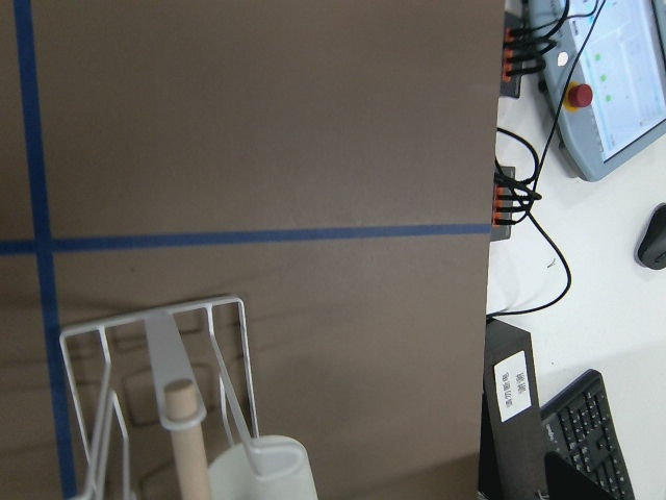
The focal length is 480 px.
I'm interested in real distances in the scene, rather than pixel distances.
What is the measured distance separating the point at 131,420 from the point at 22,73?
262mm

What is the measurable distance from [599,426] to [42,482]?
75.7 cm

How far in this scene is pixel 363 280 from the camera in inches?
17.51

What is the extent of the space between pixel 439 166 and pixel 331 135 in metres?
0.116

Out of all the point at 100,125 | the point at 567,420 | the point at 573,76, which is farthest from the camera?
the point at 567,420

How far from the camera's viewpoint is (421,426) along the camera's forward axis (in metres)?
0.498

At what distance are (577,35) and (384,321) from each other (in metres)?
0.446

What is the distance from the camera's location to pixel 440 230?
0.471 metres

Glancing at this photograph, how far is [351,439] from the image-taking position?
46.5cm

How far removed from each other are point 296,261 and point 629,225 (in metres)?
0.584

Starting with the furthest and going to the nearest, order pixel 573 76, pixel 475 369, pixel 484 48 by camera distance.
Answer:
pixel 573 76
pixel 475 369
pixel 484 48

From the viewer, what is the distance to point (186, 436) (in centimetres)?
21.6

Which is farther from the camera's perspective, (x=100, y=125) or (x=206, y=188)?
(x=206, y=188)

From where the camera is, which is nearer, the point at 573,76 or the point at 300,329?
the point at 300,329

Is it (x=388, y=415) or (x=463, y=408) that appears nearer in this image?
(x=388, y=415)

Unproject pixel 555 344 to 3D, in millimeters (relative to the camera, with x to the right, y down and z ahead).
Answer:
(325, 141, 708)

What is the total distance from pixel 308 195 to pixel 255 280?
0.279ft

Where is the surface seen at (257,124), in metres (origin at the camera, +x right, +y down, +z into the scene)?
(-0.061, -0.099, 0.383)

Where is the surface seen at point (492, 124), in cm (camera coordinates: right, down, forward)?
(15.7, -12.3, 47.8)

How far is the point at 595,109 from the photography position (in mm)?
633

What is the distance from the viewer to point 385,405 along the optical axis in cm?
47.5

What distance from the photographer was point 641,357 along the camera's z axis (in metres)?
0.802

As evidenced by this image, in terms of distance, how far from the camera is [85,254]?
347 millimetres
